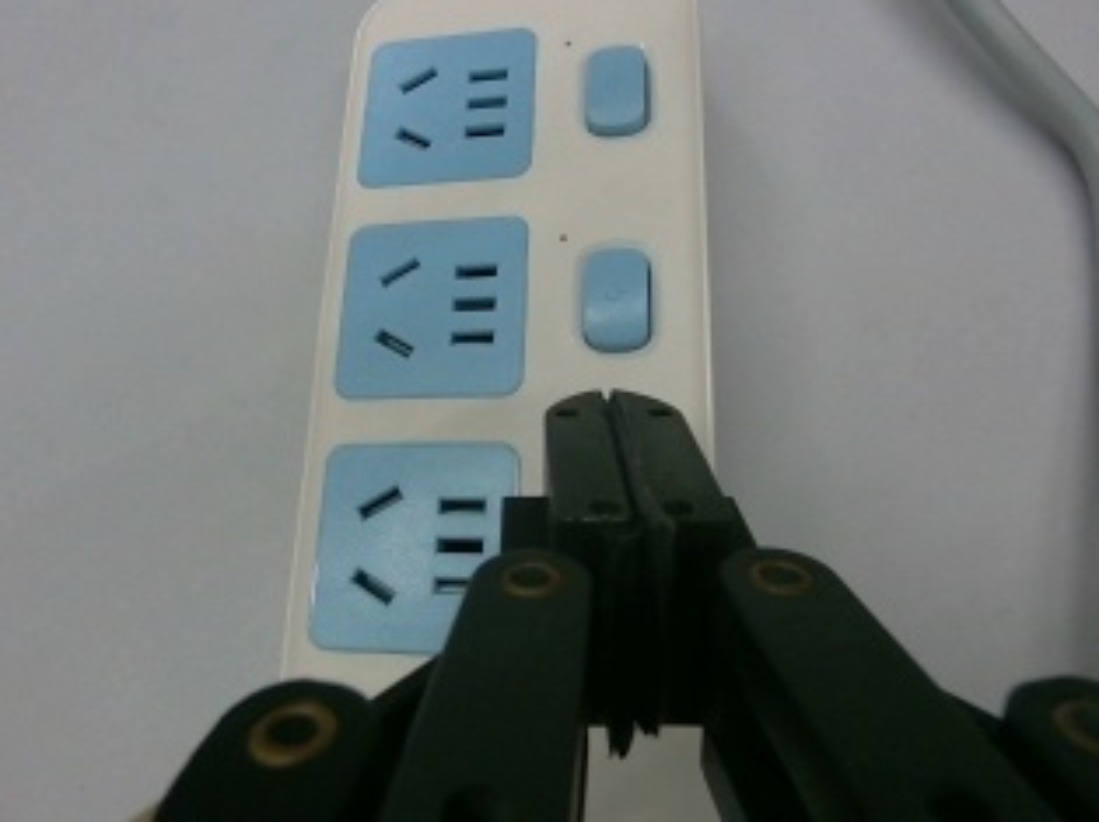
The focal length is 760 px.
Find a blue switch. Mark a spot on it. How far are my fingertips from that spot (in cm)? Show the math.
Where the fingertips would meet: at (610, 453), depth ≈ 11.4 cm
Blue switch: at (614, 271), depth ≈ 13.0 cm
Ahead = object depth - fingertip depth = 13.0 - 11.4 = 1.6 cm
Right of the fingertips ≈ 0.2 cm
Down from the fingertips ≈ -3.0 cm
Total distance = √(ahead² + right² + down²) = √(1.6² + 0.2² + (-3.0)²) = 3.4 cm
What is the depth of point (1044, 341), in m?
0.14
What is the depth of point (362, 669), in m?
0.12
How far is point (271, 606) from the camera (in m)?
0.16
